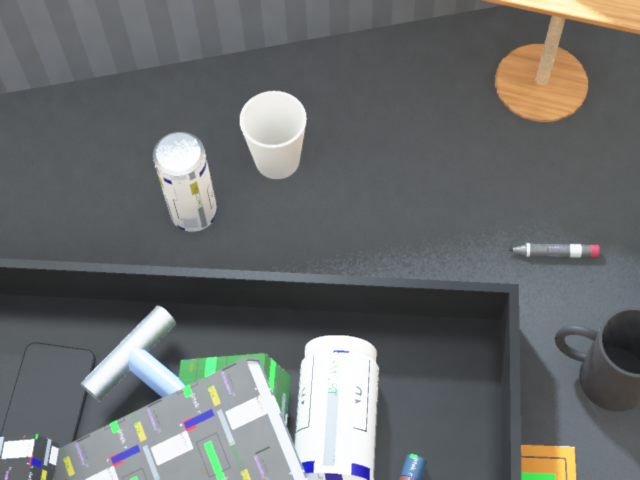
what is distance between the cup at pixel [274, 128] and the marker at pixel [558, 250]
Answer in millimetres. Answer in JSON.
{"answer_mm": 348}
How far would I have to move to get from the point at [364, 271] to the mug at pixel [599, 369] in a straight line, in millimetres? Answer in JSON.
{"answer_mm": 279}
Do you think the cup at pixel [274, 128] or the mug at pixel [599, 369] is closer to the camera? Answer in JSON.
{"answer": "mug"}
distance the point at [70, 438] and the can at pixel [185, 181]
Answer in millimetres. Answer in JSON.
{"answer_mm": 287}
Estimate the camera's range to the marker at pixel [558, 250]. Answer in millimetres. Answer in JSON.
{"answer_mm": 1244}
Give me the range from the camera to the can at pixel [185, 181]. Answer in millimetres. Answer in JSON.
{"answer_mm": 1174}
Check whether the distance from the camera to the point at [329, 410] is below 1600 millimetres. Answer in JSON.
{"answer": true}
